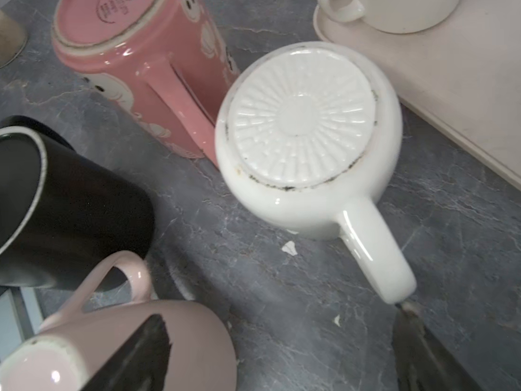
(1) If a spotlight crossed the photo starting at the right edge, would it light the black mug at (28,212) before or after lighting the centre?
Solution: after
(2) If you read the photo like a line of Hebrew text, does the handle at (367,237) come after or before the middle?
Solution: before
(3) If a tape measure were stretched from the black mug at (28,212) to the pink cartoon mug at (135,33), which way would it unroll in the image, right or left?
Solution: right
(4) Which of the black mug at (28,212) or the pink cartoon mug at (135,33) survives longer if the picture is cropped upward from its bottom?
Solution: the pink cartoon mug
